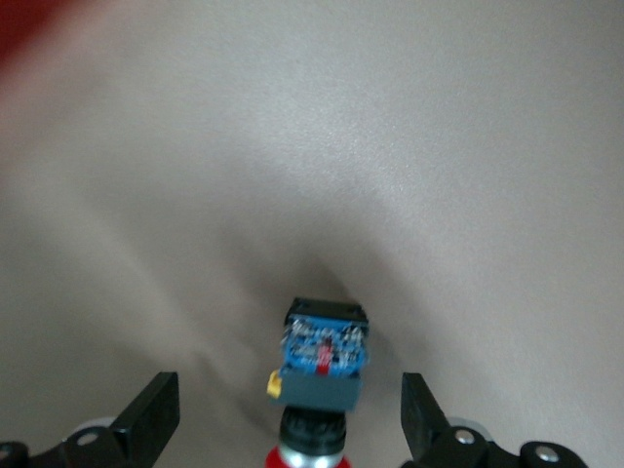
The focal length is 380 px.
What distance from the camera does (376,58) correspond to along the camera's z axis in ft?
0.538

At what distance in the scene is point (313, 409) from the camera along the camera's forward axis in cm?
15.7

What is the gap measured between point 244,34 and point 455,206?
12.0 cm

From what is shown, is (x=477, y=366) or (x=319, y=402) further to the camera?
(x=477, y=366)

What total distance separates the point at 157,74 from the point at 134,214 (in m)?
0.064

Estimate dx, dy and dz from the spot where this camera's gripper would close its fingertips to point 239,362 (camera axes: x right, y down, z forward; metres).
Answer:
(-0.026, -0.003, 0.017)

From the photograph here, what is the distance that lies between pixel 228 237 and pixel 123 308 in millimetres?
62

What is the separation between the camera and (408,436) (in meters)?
0.140

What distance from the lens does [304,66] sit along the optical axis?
6.50 inches

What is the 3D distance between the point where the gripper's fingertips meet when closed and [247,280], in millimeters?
49

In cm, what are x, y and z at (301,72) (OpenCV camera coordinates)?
(-0.6, -7.3, 16.5)

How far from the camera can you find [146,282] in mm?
177

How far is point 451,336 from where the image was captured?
0.177 m

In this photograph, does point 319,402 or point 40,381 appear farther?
point 40,381

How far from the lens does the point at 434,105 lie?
166mm

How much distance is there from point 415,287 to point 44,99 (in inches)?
7.43

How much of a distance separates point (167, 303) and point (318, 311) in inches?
2.92

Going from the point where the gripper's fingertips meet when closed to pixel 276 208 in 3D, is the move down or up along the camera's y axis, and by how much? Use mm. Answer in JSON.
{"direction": "up", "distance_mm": 76}

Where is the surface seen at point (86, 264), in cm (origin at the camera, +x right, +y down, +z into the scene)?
(-10.8, 1.2, 17.7)

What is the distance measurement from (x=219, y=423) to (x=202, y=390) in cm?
1.9

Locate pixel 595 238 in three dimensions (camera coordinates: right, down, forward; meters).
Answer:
(0.128, 0.000, 0.171)

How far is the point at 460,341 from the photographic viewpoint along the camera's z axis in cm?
17.8

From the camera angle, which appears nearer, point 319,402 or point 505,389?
point 319,402

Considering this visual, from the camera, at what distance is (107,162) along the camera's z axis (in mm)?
171

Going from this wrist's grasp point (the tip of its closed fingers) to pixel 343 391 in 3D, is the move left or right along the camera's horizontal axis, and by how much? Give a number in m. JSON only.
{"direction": "right", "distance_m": 0.022}
